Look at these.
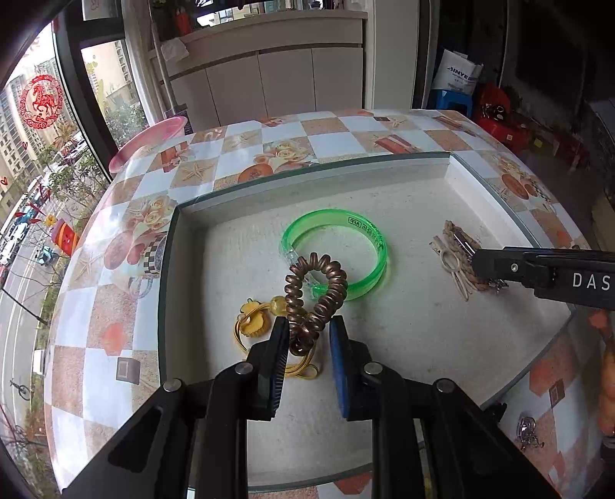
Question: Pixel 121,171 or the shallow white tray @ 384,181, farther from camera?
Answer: pixel 121,171

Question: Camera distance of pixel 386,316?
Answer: roughly 0.147 metres

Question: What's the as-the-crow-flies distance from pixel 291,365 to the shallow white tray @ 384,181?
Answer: roughly 0.190 metres

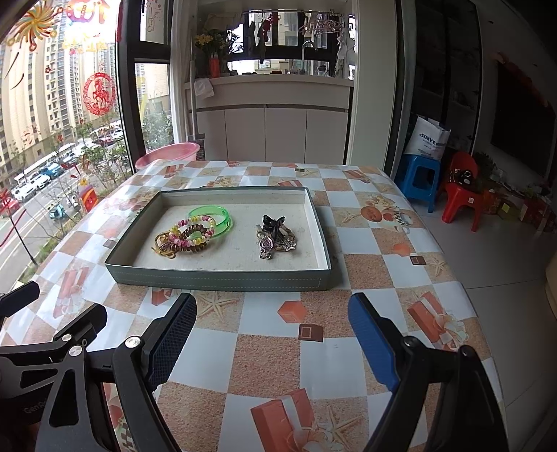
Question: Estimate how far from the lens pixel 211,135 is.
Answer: roughly 1.509 metres

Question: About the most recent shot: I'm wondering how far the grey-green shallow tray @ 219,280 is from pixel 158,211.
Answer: roughly 0.242 metres

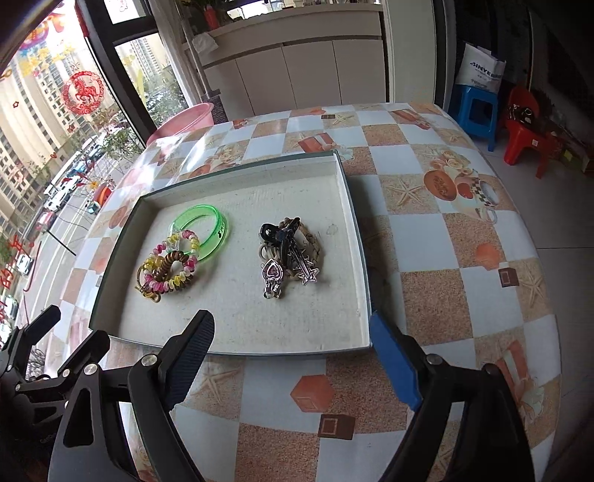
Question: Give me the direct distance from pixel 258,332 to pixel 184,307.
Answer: roughly 0.084 metres

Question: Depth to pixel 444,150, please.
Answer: roughly 0.250 metres

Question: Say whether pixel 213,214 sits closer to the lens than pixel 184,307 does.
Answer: no

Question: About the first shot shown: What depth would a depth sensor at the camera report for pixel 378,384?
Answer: roughly 0.067 metres

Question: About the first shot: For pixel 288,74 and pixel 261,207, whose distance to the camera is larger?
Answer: pixel 288,74

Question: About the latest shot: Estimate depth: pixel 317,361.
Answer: roughly 0.159 metres

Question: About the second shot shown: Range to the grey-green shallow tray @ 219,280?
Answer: roughly 0.237 metres

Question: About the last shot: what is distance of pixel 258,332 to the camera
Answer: roughly 0.178 metres

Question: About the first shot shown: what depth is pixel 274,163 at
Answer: roughly 0.264 metres

